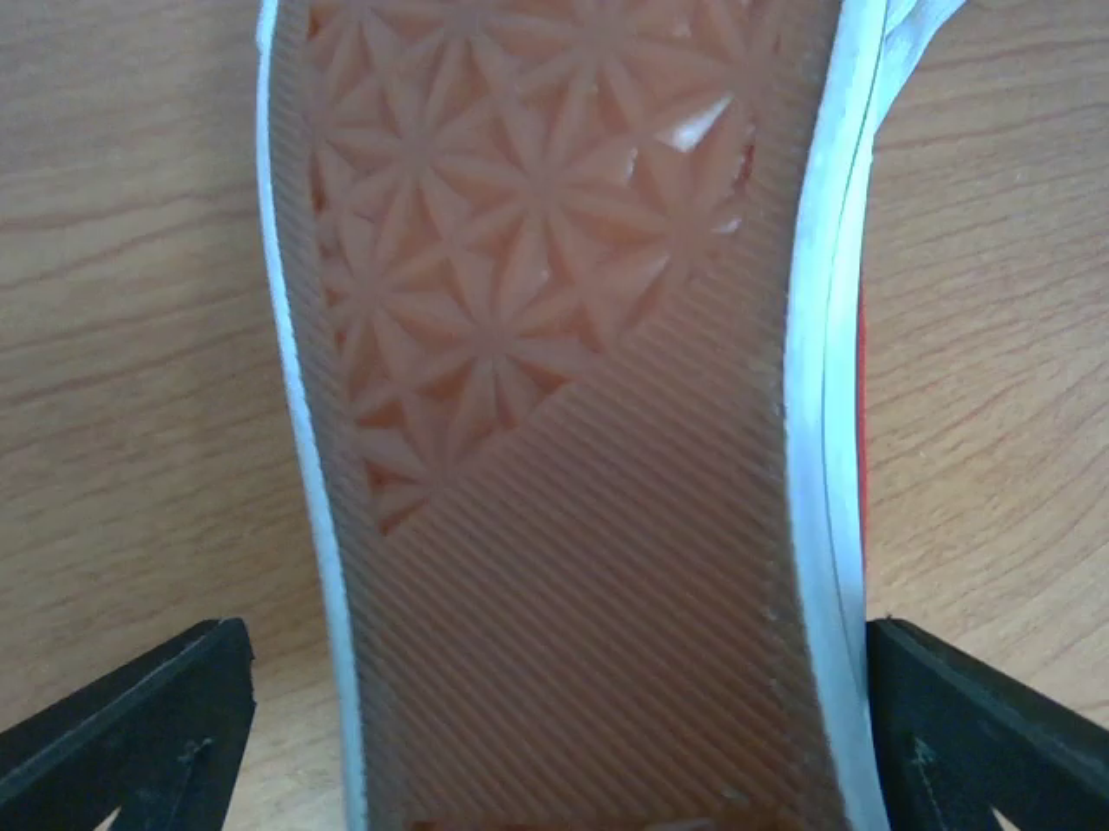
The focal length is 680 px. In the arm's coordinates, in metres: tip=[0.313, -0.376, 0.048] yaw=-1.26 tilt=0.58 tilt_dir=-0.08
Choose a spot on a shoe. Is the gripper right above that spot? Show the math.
Shoe: at (661, 480)
Going straight down, the gripper lands at: (553, 662)
Gap right in the image ≈ 0.005 m
Gap up in the image ≈ 0.025 m
Image right, in the arm's axes = (cos(yaw), sin(yaw)) = (cos(-1.26), sin(-1.26)) = (0.306, -0.952)
Image up, in the arm's axes = (-sin(yaw), cos(yaw)) = (0.952, 0.306)
Move = gap right · image right + gap up · image up = 0.005 · (0.306, -0.952) + 0.025 · (0.952, 0.306) = (0.025, 0.003) m
Goal = tip + move = (0.313, -0.376) + (0.025, 0.003) = (0.338, -0.373) m
Distance to move = √(0.025² + 0.003²) = 0.025 m
Lined up (within 0.02 m)? 0.025 ≥ 0.02, so no
